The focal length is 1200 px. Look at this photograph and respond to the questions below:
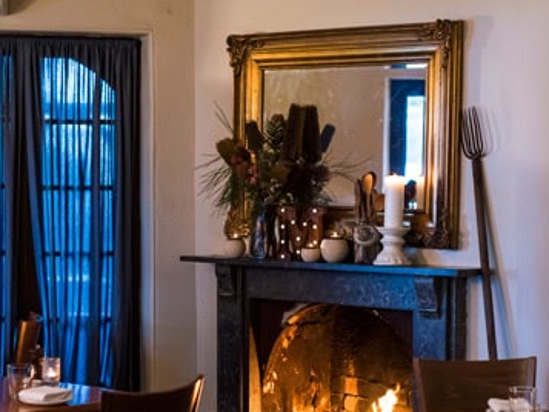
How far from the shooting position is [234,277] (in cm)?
576

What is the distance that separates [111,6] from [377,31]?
146 centimetres

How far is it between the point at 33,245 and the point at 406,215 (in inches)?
79.0

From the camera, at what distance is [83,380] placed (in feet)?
20.0

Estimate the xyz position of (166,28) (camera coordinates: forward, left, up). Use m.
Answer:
(6.08, 0.54, 0.90)

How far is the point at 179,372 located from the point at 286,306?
0.82 m

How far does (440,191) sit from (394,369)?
98cm

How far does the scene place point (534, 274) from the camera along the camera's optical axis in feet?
15.7

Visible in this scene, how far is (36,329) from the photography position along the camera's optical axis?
5.56 meters

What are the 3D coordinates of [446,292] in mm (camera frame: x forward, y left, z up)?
(5063, -729, -368)

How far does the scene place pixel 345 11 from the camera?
5.51m

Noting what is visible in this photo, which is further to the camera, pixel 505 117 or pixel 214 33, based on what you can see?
pixel 214 33

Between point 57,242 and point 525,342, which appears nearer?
point 525,342

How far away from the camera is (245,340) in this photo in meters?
5.76

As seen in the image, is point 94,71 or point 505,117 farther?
point 94,71

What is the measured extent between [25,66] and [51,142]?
15.7 inches

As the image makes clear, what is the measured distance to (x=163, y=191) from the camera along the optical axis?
6.09m

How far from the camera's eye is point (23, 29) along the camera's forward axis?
19.7ft

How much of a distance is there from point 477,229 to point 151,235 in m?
1.82

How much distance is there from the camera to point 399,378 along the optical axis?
5654 millimetres

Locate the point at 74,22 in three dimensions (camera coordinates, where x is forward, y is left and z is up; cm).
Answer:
(601, 100, 92)
